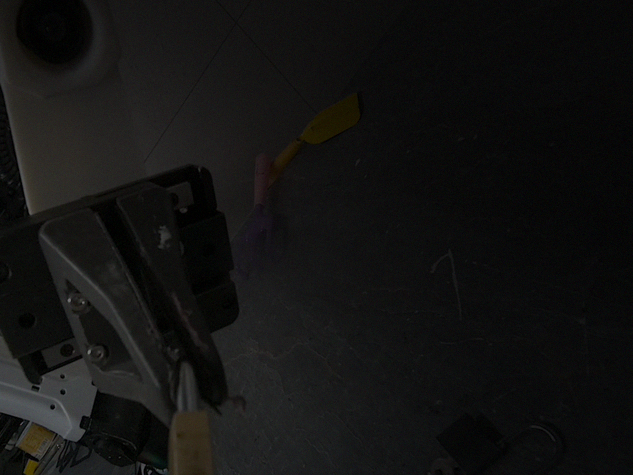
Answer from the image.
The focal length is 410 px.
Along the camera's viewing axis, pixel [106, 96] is 5.2 inches out.
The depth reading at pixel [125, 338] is 4.0 inches.
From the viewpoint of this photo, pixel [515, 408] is 12.8 inches away.
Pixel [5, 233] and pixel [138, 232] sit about 1.9 inches from each other.
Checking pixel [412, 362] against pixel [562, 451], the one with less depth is pixel [562, 451].
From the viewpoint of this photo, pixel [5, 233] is 4.6 inches away.
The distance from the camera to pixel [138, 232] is 5.0 inches.
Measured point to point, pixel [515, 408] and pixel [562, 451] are 1.3 inches apart.
